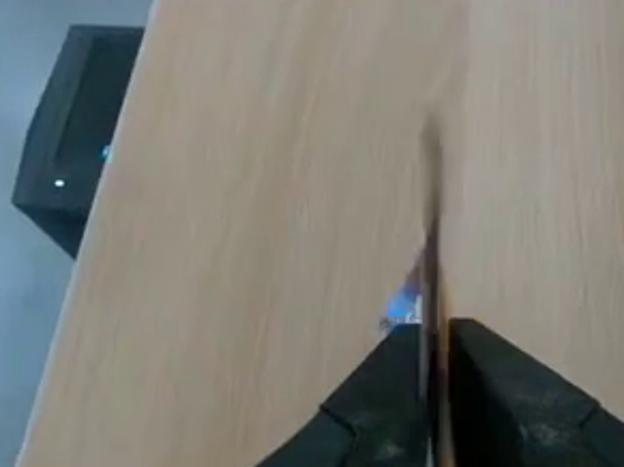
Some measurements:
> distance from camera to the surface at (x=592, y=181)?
about 0.220 metres
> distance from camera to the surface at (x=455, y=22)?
about 0.251 metres
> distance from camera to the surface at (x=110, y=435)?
about 0.202 metres
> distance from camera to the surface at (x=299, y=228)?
about 0.222 metres
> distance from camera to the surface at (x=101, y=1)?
about 1.534 metres
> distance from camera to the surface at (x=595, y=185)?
about 0.219 metres
